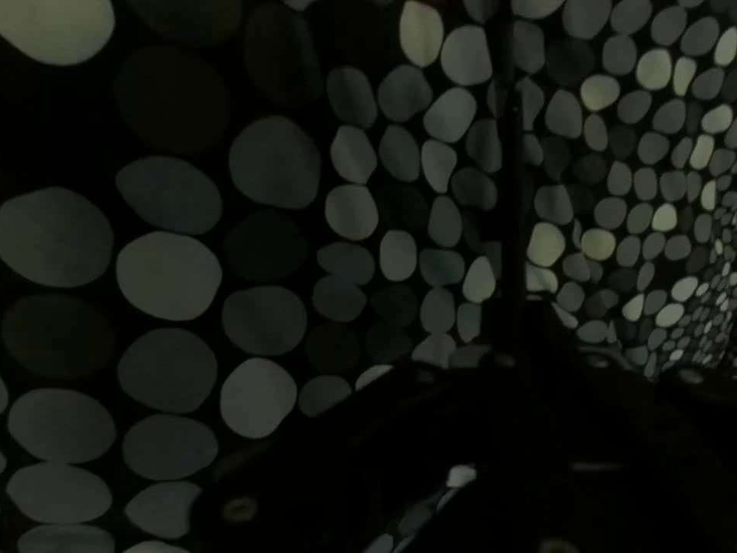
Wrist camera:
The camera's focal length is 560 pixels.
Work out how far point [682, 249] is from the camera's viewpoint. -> The depth is 15.1 inches.
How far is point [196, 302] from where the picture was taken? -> 11.1 inches, roughly.
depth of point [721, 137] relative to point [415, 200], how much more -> Depth difference is 2.4 inches.
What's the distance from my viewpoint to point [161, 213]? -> Estimated at 10.1 inches.
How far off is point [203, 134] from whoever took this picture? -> About 9.7 inches.
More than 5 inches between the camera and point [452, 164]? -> yes
